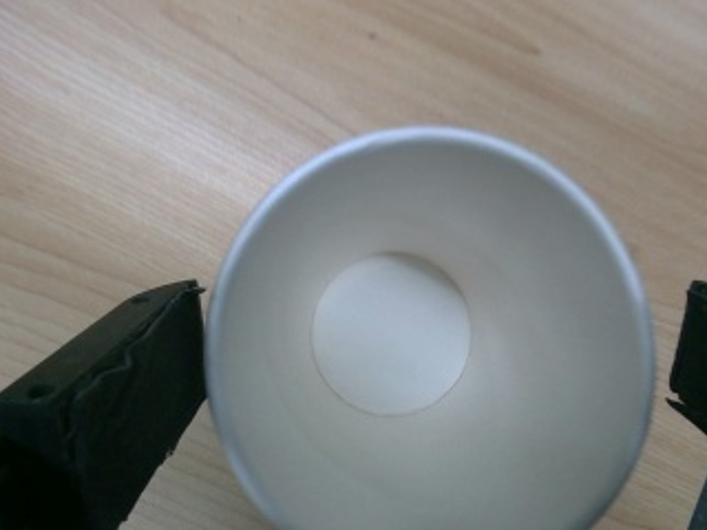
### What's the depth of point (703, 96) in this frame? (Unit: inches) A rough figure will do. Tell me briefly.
Measured from the camera, point (703, 96) is 8 inches away.

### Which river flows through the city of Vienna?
The Danube

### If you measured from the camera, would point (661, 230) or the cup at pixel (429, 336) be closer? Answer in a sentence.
Looking at point (661, 230) and the cup at pixel (429, 336), the camera sits closer to the cup at pixel (429, 336).

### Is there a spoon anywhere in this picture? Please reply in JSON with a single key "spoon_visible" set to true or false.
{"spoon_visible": false}

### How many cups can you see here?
Just one

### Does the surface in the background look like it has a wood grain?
Yes, the surface has a light wood-grain pattern.

